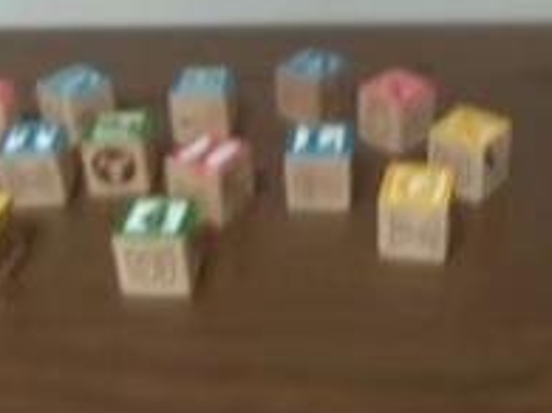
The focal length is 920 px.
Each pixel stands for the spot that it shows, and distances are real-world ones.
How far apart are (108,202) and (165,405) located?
0.461ft

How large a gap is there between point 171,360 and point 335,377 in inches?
2.49

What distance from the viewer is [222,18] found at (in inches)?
24.59

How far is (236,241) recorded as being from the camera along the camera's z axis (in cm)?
42.0

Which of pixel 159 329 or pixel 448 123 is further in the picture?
pixel 448 123

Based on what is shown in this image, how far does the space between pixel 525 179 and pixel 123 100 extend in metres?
0.237

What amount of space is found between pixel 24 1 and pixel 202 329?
351 millimetres

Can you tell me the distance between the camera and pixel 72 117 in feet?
1.608

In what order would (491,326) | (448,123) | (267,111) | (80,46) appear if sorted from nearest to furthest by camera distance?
(491,326) → (448,123) → (267,111) → (80,46)

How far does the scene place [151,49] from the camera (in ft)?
1.960

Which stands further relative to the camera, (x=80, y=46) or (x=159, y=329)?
(x=80, y=46)

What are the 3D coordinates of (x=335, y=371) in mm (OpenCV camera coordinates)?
(23, 61, 347)

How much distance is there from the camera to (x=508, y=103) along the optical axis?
0.513 m

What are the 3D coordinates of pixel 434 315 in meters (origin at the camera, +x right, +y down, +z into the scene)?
(0.064, 0.043, 0.369)

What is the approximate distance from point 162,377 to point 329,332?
0.217 feet

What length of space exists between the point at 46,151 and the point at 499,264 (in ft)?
0.701

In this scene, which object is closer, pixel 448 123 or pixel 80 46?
pixel 448 123

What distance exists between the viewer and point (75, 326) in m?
0.380

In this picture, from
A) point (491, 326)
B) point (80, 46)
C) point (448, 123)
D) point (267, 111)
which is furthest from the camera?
point (80, 46)

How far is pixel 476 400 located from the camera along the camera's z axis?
33.0 cm

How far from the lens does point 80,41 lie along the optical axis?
617mm

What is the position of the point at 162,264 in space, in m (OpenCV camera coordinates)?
(-0.045, 0.023, 0.384)

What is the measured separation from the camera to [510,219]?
421 mm
